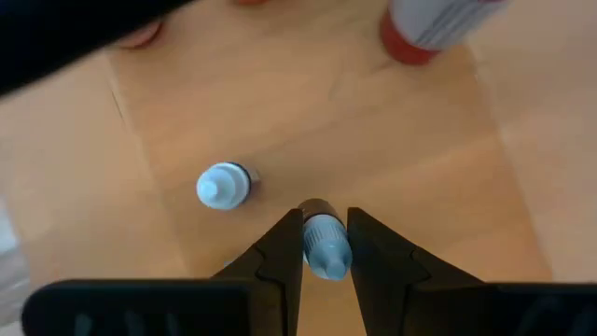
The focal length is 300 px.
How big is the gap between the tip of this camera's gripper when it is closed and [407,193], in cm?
5.4

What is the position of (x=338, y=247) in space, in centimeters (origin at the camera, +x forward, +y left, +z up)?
(9.1, -1.1, -2.3)

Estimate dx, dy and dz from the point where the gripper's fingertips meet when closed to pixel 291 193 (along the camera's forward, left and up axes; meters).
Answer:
(0.036, 0.014, 0.008)

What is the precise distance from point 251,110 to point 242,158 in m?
0.023

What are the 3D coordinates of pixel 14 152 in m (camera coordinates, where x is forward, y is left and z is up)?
(0.148, 0.141, 0.009)

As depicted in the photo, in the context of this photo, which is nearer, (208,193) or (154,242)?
(208,193)

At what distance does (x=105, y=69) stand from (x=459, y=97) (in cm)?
17.0

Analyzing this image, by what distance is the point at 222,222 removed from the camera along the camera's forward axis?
146 millimetres

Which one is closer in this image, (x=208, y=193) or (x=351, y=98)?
(x=208, y=193)

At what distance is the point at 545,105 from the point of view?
0.466 feet

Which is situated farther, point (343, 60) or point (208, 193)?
point (343, 60)

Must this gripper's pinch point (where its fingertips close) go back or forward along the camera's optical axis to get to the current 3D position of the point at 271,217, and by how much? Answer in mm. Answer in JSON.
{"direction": "forward", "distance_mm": 36}

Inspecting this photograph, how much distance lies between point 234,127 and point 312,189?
4.7 centimetres

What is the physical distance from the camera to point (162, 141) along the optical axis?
14.6 cm

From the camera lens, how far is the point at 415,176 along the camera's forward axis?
14.4 centimetres

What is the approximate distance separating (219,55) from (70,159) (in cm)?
8.9

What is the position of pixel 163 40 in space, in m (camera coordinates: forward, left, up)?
(0.144, 0.066, 0.063)

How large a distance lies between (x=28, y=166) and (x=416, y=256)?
0.180 meters

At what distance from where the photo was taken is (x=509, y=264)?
0.474 feet

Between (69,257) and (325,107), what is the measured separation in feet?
0.479

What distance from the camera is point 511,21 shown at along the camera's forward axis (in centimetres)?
14.1

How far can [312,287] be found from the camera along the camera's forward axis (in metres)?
0.146

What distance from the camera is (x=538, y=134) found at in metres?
0.142

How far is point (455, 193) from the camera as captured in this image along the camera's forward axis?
144mm

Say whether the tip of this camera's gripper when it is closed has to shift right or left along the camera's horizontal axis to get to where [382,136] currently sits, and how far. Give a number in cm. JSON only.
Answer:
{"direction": "right", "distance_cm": 2.9}
